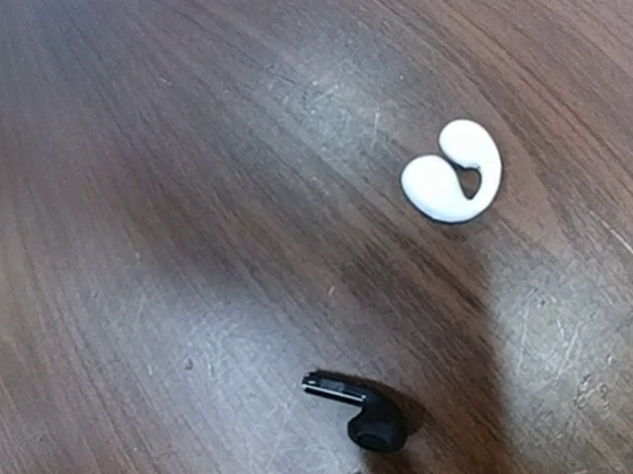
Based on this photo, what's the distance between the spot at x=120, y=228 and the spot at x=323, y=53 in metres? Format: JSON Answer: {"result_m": 0.097}
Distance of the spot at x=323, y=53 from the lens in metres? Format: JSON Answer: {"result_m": 0.146}
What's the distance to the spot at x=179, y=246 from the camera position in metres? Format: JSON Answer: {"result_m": 0.151}
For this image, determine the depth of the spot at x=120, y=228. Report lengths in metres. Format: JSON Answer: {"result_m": 0.163}
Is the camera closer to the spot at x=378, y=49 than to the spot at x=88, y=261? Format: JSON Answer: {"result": true}
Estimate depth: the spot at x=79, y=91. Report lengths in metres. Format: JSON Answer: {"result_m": 0.191}
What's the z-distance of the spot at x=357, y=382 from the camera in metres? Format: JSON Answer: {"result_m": 0.122}
